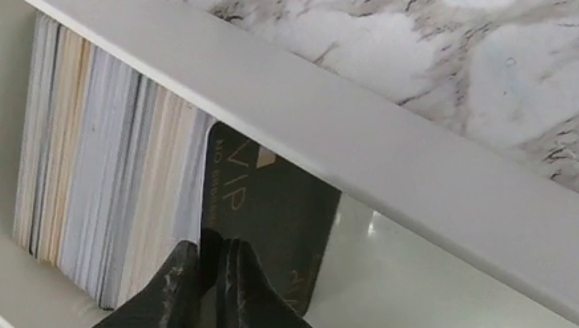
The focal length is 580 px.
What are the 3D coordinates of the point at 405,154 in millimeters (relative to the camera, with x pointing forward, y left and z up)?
(145, -28, 2)

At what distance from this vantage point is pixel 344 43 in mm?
190

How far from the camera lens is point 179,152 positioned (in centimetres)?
15.6

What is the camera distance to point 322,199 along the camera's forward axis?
0.605 ft

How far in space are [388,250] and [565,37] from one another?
8.1 centimetres

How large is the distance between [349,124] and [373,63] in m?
0.04

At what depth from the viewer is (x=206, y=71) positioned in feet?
0.48

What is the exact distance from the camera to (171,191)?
0.527ft

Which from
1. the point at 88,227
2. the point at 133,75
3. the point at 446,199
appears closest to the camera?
the point at 446,199

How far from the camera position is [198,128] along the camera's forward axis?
152mm

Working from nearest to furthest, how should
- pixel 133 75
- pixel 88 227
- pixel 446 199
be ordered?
pixel 446 199
pixel 133 75
pixel 88 227

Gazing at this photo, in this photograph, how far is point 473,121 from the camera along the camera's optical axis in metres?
0.18

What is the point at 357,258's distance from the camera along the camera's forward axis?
198mm

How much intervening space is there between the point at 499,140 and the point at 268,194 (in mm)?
73

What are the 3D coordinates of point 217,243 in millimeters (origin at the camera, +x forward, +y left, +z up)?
(135, 17, -19)

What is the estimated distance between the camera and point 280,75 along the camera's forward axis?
169 millimetres

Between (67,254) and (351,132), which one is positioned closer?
(351,132)

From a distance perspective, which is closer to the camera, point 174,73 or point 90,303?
point 174,73

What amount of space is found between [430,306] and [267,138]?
0.10m

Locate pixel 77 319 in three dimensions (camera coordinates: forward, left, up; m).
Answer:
(0.178, 0.068, -0.050)

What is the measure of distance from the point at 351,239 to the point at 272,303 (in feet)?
0.33

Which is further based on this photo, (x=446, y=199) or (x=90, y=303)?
(x=90, y=303)
